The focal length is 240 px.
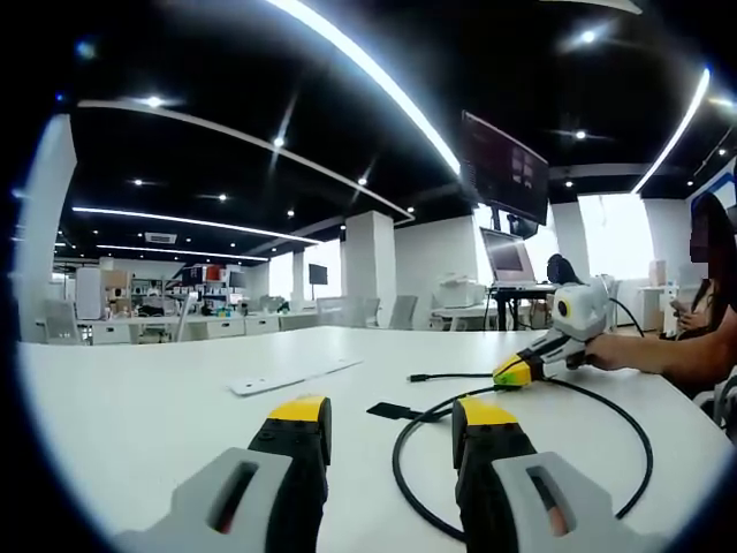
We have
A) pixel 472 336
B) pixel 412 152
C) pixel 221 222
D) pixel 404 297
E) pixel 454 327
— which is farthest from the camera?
pixel 221 222

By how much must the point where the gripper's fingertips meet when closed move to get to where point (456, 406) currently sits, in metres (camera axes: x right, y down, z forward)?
(0.037, 0.010, -0.017)

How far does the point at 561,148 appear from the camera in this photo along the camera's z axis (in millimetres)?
2335

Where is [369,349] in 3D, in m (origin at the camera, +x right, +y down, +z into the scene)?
(-0.052, 0.173, 0.632)

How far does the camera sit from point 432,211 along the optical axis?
4741mm

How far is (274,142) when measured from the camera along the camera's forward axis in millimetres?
2126

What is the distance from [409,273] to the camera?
5143mm

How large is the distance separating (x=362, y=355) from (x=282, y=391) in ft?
0.875

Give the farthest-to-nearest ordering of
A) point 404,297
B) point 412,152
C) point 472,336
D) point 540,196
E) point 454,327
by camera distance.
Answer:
point 412,152, point 404,297, point 454,327, point 540,196, point 472,336

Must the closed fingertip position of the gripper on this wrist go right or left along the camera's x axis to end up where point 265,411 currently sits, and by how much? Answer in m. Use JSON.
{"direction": "left", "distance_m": 0.150}

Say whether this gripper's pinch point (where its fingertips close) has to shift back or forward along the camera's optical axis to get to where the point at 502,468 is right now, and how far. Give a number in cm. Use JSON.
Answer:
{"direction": "back", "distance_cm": 7.5}

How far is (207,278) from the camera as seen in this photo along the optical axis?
5546 mm

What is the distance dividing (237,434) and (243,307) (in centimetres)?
228.6

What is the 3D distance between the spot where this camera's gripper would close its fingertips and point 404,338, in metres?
0.683

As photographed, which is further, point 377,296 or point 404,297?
point 377,296

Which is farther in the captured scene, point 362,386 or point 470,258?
point 470,258

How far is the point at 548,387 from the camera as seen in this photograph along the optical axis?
0.259 meters

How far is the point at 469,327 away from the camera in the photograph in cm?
241.2

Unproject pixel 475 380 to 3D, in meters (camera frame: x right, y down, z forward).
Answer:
(0.135, 0.150, 0.341)

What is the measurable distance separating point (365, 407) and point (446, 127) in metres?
2.949

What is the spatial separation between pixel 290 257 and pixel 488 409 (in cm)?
683.2

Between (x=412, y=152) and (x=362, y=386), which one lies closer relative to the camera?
(x=362, y=386)

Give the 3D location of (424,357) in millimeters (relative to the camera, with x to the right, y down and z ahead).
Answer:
(79, 162, 518)

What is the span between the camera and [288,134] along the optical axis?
2.359 m

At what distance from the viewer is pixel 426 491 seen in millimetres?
122

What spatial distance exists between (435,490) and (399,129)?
3.111 meters

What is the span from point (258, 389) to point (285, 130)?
299.8cm
